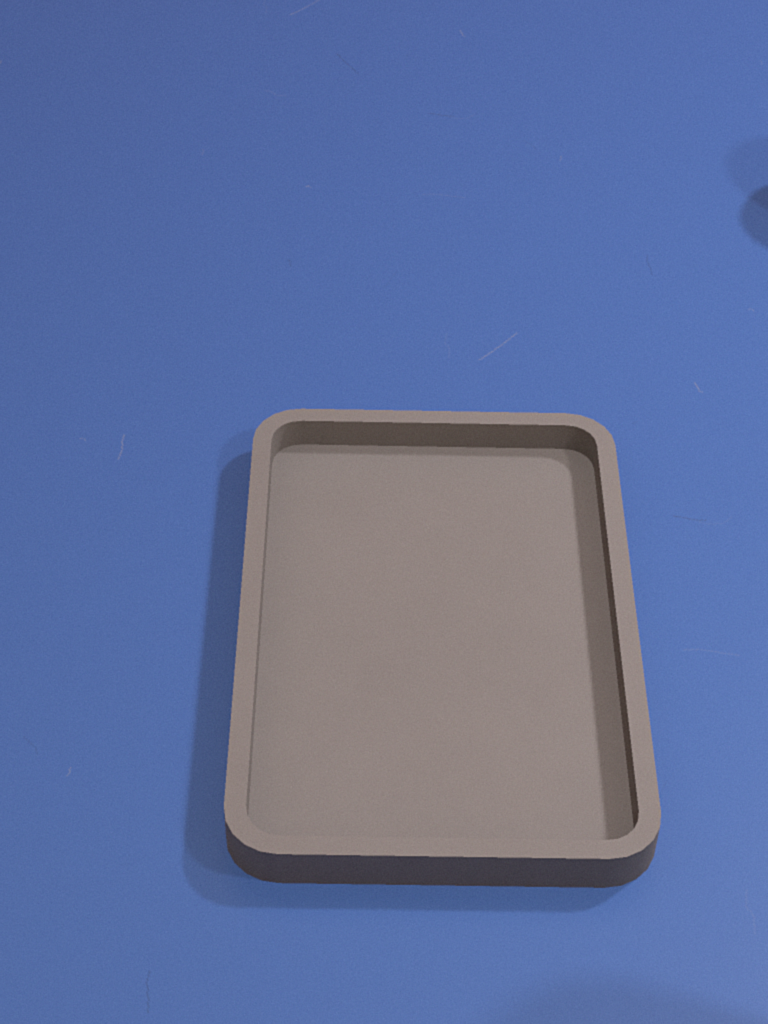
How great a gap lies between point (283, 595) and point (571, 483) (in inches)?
4.45

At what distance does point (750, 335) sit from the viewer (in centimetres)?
72.2

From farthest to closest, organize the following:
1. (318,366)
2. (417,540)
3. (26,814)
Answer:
(318,366)
(417,540)
(26,814)

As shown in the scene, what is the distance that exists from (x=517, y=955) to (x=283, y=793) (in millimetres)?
85

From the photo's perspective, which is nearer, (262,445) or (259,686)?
(259,686)

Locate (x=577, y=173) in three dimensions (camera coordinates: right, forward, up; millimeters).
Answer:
(82, 797, 144)

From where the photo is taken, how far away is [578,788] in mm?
562

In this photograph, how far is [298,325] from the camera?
0.721 meters

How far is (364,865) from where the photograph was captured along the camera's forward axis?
1.749 feet

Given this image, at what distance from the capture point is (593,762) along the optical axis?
0.569m

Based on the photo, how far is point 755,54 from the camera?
34.21 inches

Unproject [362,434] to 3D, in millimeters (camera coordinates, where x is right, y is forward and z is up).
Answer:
(-8, 665, 27)

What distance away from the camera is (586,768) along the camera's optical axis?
1.861 ft

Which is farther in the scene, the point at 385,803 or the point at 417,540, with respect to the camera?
the point at 417,540

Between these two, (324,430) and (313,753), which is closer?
(313,753)

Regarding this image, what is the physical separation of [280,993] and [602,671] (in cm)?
15.1

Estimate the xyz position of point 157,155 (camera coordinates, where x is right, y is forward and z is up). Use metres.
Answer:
(-0.097, 0.801, 0.152)

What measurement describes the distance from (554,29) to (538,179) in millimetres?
124

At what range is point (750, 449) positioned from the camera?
2.215ft

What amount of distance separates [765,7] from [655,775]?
1.587 feet

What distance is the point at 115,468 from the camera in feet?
2.171

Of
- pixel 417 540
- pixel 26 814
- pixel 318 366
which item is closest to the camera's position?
pixel 26 814

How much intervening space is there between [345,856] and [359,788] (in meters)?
0.034
